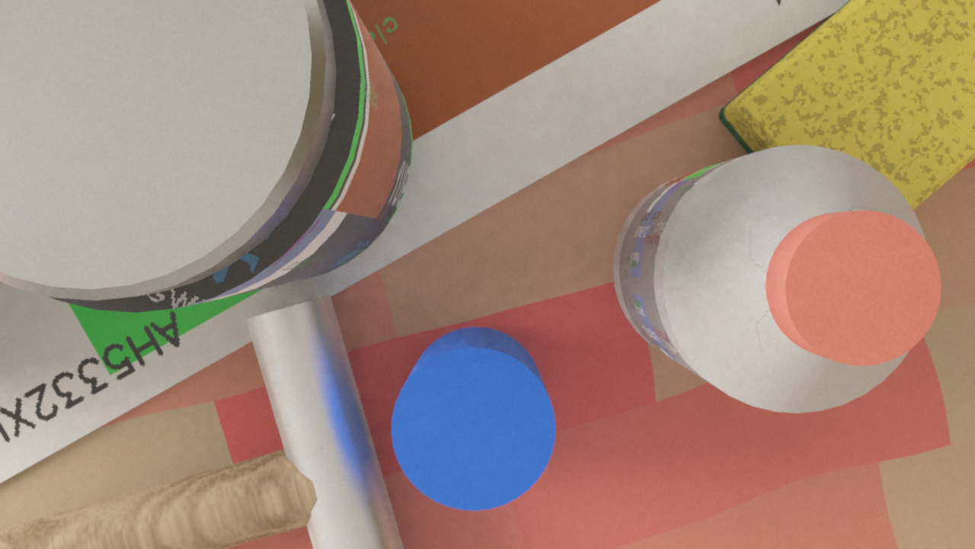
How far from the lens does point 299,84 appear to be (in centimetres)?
15.7

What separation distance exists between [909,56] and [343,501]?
0.702 ft

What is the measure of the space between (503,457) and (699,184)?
88 millimetres

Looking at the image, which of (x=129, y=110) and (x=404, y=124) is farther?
(x=404, y=124)

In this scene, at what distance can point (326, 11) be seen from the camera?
0.17 m

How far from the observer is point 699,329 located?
8.48 inches

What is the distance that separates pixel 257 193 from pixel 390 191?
107 millimetres

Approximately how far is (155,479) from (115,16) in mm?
197

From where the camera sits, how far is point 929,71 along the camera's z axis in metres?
0.28

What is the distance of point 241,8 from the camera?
0.16 metres

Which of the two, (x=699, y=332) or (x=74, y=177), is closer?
(x=74, y=177)

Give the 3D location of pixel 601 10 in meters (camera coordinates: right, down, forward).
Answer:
(0.037, -0.085, 0.305)

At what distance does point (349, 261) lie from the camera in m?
0.30

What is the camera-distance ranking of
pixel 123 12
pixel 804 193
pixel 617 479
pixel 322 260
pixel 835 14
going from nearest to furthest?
1. pixel 123 12
2. pixel 804 193
3. pixel 322 260
4. pixel 835 14
5. pixel 617 479

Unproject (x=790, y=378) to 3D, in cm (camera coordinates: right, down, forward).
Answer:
(6.7, 2.3, 20.9)

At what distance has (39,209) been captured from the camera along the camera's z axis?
0.516 feet

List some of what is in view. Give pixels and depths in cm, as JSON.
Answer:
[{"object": "cylinder", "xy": [474, 421], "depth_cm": 25.2}]

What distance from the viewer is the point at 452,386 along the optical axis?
252 millimetres
